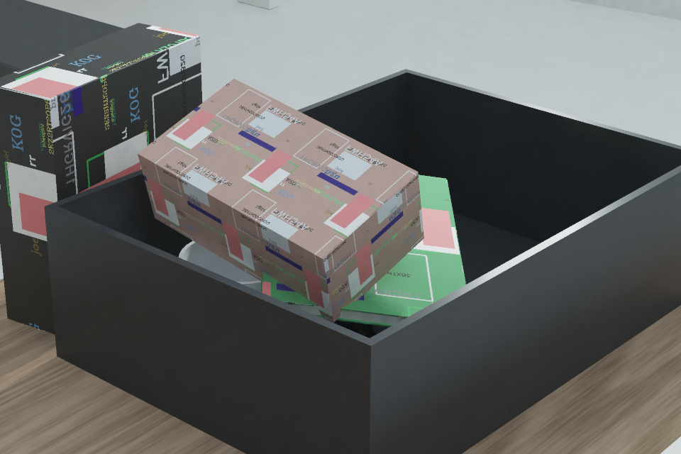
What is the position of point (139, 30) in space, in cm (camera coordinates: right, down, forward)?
(-15.9, -15.5, 120.8)

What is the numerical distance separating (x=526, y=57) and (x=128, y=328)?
110.45 inches

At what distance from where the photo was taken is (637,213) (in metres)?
1.100

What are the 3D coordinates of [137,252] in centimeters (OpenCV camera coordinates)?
(-13.5, 1.7, 101.6)

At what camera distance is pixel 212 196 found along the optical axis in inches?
40.19

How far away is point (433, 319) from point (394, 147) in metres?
0.438

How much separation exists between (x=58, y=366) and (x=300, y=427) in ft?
0.769

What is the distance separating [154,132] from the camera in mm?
1177

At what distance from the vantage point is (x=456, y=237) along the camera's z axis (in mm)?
1123

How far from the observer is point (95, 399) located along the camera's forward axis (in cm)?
106.8

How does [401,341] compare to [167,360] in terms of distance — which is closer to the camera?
[401,341]

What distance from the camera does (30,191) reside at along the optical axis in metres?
1.109

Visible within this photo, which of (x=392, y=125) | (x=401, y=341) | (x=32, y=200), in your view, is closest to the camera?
(x=401, y=341)

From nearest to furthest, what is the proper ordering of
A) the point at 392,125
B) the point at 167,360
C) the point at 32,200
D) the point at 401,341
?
the point at 401,341
the point at 167,360
the point at 32,200
the point at 392,125

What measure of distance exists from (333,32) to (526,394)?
2.936 m

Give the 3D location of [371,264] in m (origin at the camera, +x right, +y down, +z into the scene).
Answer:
(0.021, 0.025, 1.019)

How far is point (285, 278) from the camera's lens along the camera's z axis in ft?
3.348

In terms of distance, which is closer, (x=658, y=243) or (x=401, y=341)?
(x=401, y=341)

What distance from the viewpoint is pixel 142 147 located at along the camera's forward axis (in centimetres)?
116.8

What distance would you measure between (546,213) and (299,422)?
40.2cm

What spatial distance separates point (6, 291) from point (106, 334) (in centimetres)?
13.2

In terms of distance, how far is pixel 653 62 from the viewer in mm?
3712

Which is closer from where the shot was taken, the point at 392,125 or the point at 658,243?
the point at 658,243
